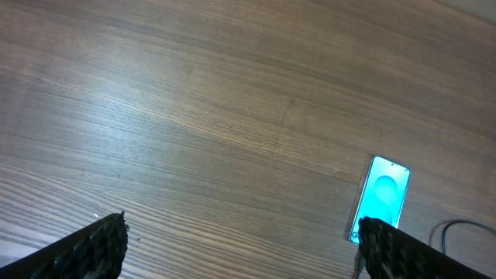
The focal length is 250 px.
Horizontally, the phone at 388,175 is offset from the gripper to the right.
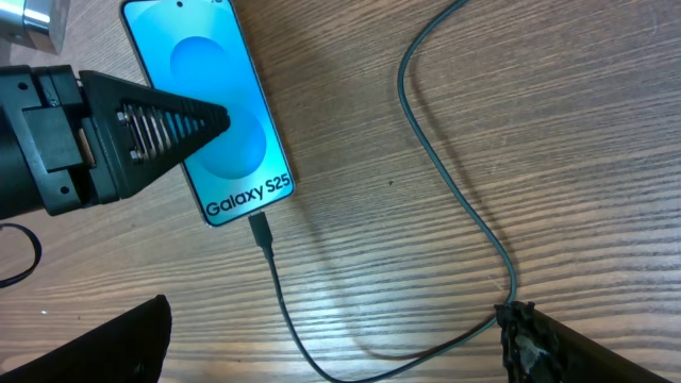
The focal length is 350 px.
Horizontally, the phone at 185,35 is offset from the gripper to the left.
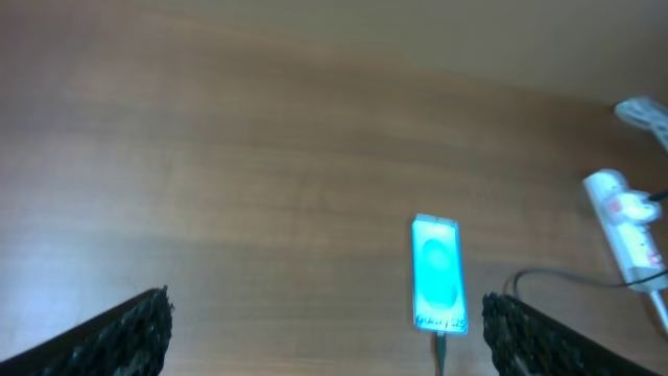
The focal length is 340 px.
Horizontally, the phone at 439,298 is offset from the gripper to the right.
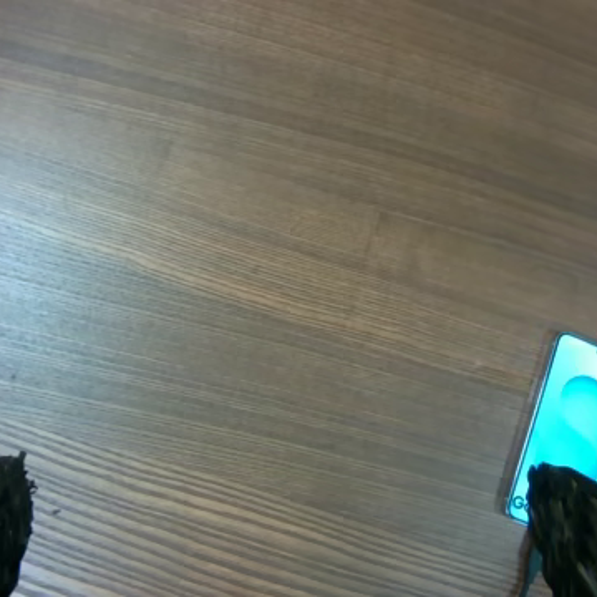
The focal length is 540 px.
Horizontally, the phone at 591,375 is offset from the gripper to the right.
